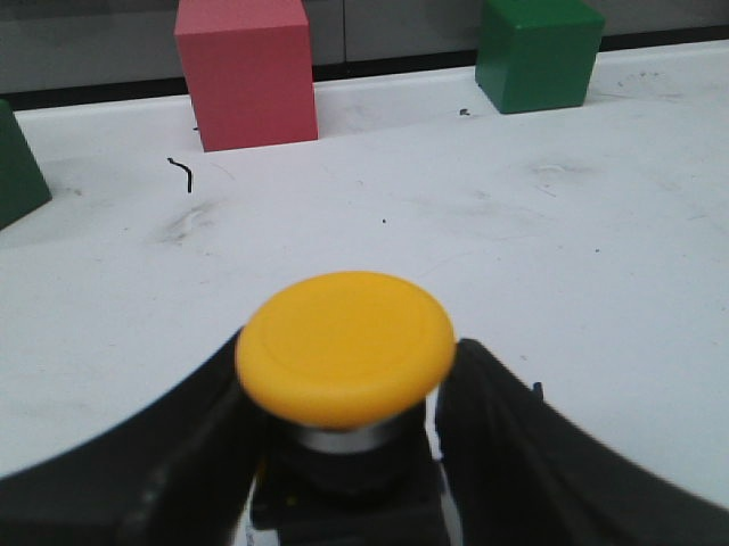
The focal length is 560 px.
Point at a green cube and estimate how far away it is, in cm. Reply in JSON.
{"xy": [540, 44], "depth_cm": 28.7}
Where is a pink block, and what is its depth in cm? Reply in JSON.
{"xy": [244, 50], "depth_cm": 25.7}
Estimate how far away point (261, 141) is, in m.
0.289
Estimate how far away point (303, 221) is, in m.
0.243
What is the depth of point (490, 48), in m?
0.312
